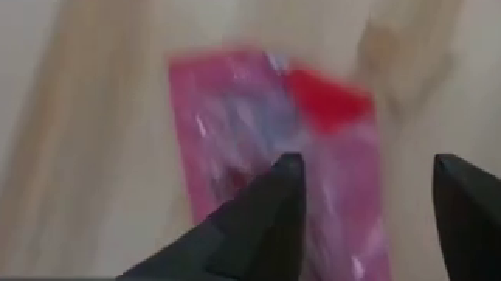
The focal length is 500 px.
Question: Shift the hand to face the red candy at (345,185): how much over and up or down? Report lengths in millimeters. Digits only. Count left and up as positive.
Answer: [4, -35]

